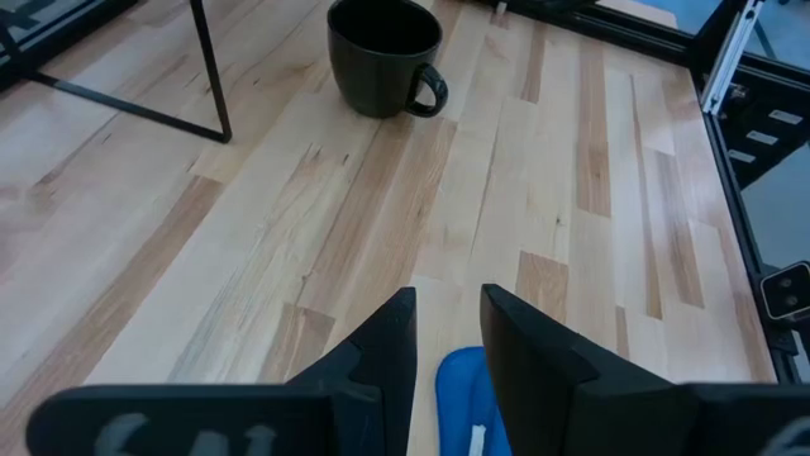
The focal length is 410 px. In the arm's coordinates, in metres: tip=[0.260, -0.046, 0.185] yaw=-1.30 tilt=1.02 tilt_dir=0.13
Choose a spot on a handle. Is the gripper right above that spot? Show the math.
Handle: pixel (425, 75)
Where the gripper would land: (359, 444)
Gap right in the image ≈ 0.033 m
Gap up in the image ≈ 0.305 m
Image right, in the arm's axes = (cos(yaw), sin(yaw)) = (cos(-1.30), sin(-1.30)) = (0.267, -0.964)
Image up, in the arm's axes = (-sin(yaw), cos(yaw)) = (0.964, 0.267)
Move = gap right × image right + gap up × image up = 0.033 × (0.267, -0.964) + 0.305 × (0.964, 0.267) = (0.303, 0.050) m
New position = tip + move = (0.260, -0.046) + (0.303, 0.050) = (0.563, 0.004) m
Distance to move = √(0.303² + 0.050²) = 0.307 m
Lined up (within 0.02 m)? 0.307 ≥ 0.02, so no
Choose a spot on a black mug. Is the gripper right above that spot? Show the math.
Black mug: pixel (384, 31)
Where the gripper would land: (359, 444)
Gap right in the image ≈ -0.009 m (as if seen from straight overhead; perspective puts the point's pixel right of the landing spot)
Gap up in the image ≈ 0.386 m
Image right, in the arm's axes = (cos(yaw), sin(yaw)) = (cos(-1.30), sin(-1.30)) = (0.267, -0.964)
Image up, in the arm's axes = (-sin(yaw), cos(yaw)) = (0.964, 0.267)
Move = gap right × image right + gap up × image up = -0.009 × (0.267, -0.964) + 0.386 × (0.964, 0.267) = (0.370, 0.112) m
New position = tip + move = (0.260, -0.046) + (0.370, 0.112) = (0.630, 0.066) m
Distance to move = √(0.370² + 0.112²) = 0.387 m
Lined up (within 0.02 m)? 0.387 ≥ 0.02, so no
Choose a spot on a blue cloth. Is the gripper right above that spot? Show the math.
Blue cloth: pixel (465, 393)
Where the gripper would land: (359, 444)
Gap right in the image ≈ 0.070 m
Gap up in the image ≈ 0.033 m
Image right, in the arm's axes = (cos(yaw), sin(yaw)) = (cos(-1.30), sin(-1.30)) = (0.267, -0.964)
Image up, in the arm's axes = (-sin(yaw), cos(yaw)) = (0.964, 0.267)
Move = gap right × image right + gap up × image up = 0.070 × (0.267, -0.964) + 0.033 × (0.964, 0.267) = (0.051, -0.059) m
New position = tip + move = (0.260, -0.046) + (0.051, -0.059) = (0.311, -0.105) m
Distance to move = √(0.051² + (-0.059)²) = 0.078 m
Lined up (within 0.02 m)? 0.078 ≥ 0.02, so no
